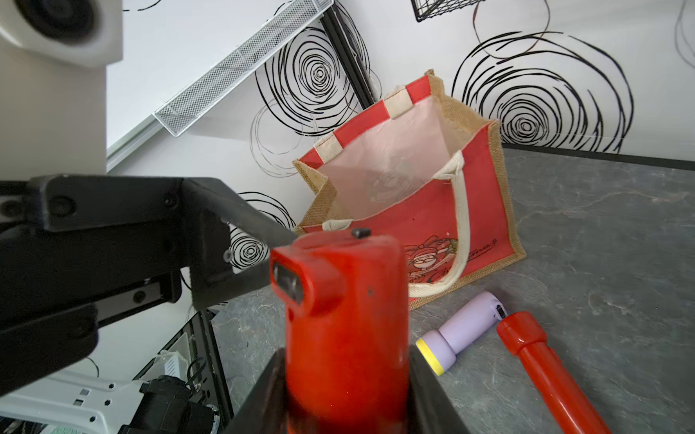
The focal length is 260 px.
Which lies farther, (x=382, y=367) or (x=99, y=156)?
(x=99, y=156)

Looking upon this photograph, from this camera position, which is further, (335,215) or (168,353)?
(168,353)

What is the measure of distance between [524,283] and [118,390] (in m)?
0.59

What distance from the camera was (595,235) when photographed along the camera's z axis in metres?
0.37

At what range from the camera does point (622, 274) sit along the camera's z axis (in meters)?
0.33

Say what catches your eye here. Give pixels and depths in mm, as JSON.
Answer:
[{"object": "tote bag", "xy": [483, 205], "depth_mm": 322}, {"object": "red flashlight", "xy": [344, 323], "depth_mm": 61}]

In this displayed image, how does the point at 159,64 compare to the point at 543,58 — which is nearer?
the point at 543,58

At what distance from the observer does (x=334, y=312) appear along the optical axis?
0.06 metres

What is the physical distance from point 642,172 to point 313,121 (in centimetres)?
67.6

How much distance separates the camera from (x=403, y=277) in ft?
0.23

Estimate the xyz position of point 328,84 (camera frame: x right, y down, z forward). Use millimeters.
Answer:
(-55, -356, 746)

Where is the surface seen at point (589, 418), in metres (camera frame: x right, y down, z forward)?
(0.225, 0.174, 0.248)

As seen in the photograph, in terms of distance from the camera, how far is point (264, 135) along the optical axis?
0.69 meters

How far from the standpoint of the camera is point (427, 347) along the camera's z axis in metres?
0.34

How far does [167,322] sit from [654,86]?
1049 mm

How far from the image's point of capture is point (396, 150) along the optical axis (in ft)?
1.52

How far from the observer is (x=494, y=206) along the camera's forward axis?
0.33 metres

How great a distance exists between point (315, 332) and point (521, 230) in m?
0.46
